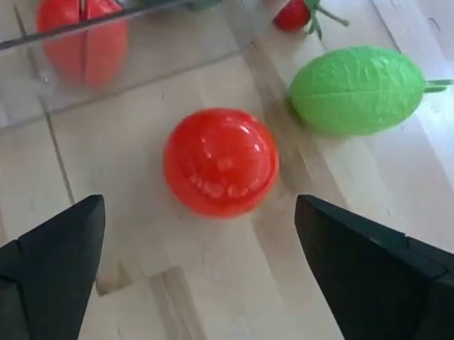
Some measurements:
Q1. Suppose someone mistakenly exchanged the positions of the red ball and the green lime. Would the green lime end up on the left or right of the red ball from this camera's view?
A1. left

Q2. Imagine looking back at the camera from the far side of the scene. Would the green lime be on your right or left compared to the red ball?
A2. left

